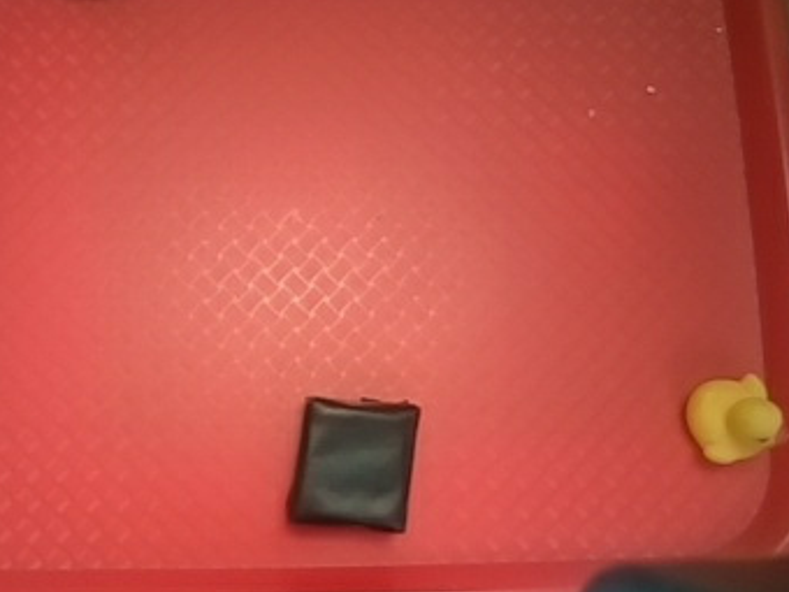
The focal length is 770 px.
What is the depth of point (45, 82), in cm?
31.7
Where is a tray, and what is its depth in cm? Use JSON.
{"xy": [432, 135], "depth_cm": 31.8}
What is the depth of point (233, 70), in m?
0.32
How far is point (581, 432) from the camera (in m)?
0.31
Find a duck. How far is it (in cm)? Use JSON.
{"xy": [732, 419], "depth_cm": 29.6}
